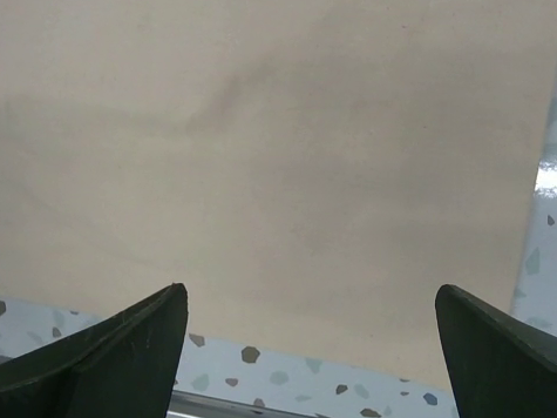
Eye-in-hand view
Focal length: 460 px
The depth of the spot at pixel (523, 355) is 0.083m.
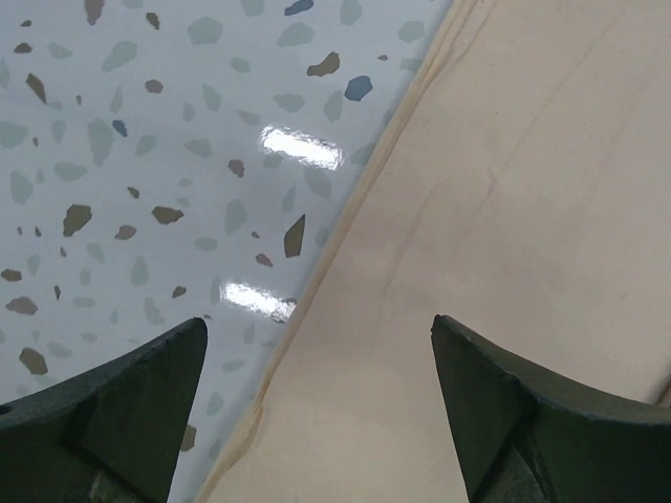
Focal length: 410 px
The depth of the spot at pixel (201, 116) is 0.233m.
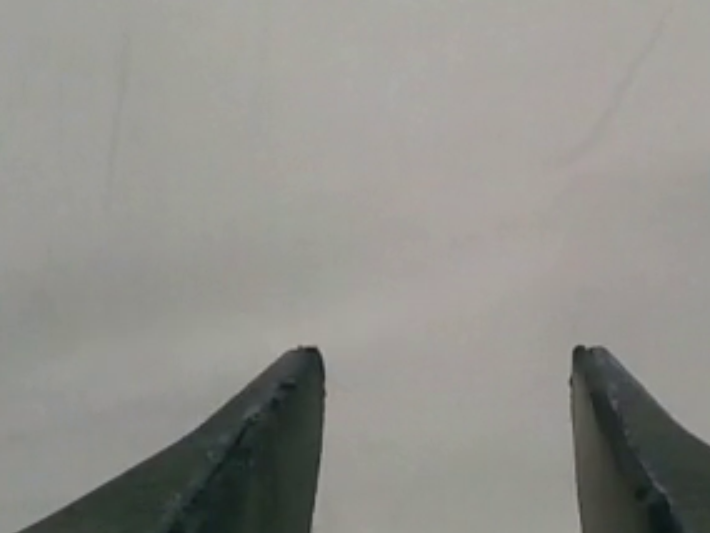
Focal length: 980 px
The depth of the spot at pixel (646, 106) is 0.284m.
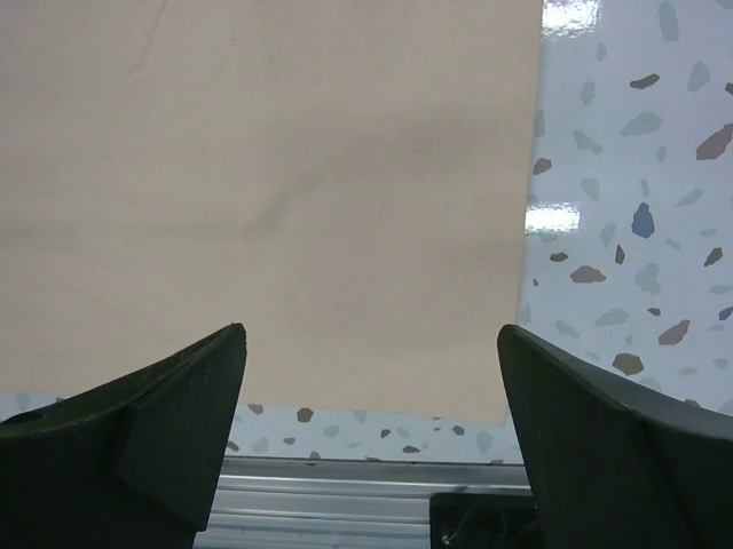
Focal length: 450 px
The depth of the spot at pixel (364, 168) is 0.270m.
